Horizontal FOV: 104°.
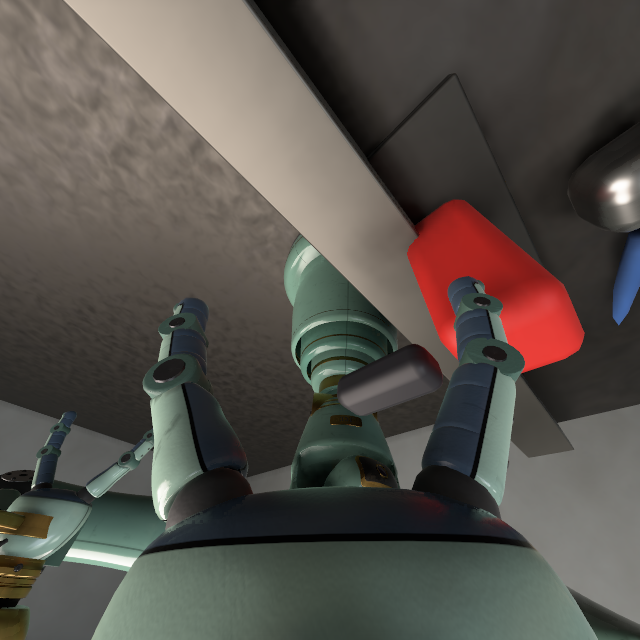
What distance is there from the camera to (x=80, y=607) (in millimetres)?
1990

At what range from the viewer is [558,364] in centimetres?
30.0

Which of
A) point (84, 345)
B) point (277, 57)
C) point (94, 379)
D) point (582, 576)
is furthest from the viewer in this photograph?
point (94, 379)

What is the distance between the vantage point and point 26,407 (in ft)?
7.484

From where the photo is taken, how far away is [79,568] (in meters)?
2.077

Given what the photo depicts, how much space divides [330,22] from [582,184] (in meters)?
0.178

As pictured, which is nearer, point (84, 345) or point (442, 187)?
point (442, 187)

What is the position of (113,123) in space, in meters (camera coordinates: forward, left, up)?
(0.784, 0.656, 0.624)

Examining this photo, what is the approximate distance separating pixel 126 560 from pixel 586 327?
585mm

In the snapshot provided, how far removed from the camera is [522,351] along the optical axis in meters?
0.106

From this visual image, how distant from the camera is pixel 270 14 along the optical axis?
134 millimetres

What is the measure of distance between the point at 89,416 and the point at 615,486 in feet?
12.223

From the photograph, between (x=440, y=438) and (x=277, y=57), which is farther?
(x=277, y=57)

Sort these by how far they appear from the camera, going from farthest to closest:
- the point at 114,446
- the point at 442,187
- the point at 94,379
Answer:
the point at 114,446, the point at 94,379, the point at 442,187

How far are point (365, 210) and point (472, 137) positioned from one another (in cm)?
7.8

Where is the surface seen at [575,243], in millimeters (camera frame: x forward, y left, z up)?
(203, -210, 63)

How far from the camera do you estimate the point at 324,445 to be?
0.426 meters

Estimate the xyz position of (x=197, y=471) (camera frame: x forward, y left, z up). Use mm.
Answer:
(41, 20, -25)

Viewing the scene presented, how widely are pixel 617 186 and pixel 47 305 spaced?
6.780 feet

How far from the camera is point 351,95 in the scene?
153 mm

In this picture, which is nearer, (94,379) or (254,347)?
(254,347)

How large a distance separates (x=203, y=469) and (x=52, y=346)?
2.339m

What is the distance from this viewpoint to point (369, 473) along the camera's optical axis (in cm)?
36.6
